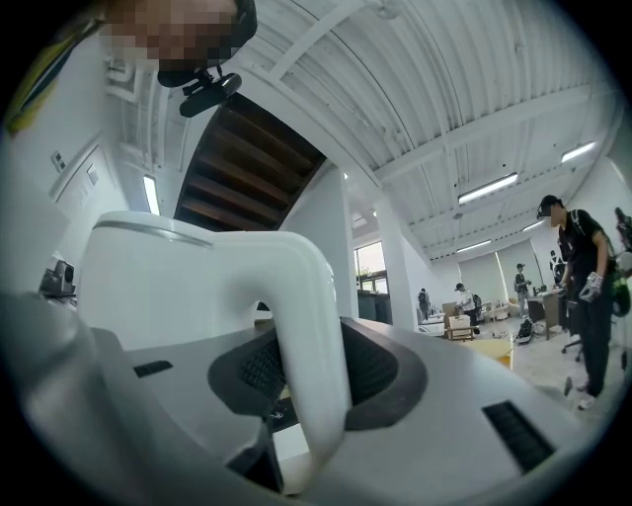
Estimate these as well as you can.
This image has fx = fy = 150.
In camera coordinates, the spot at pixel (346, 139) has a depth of 4.8 ft.
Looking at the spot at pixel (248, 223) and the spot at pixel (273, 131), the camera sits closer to the spot at pixel (273, 131).
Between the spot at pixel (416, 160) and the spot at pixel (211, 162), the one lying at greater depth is the spot at pixel (416, 160).
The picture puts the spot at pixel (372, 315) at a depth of 5.2 ft.
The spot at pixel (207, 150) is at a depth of 4.1 ft.
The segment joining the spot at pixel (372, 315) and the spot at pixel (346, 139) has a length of 6.7 ft.
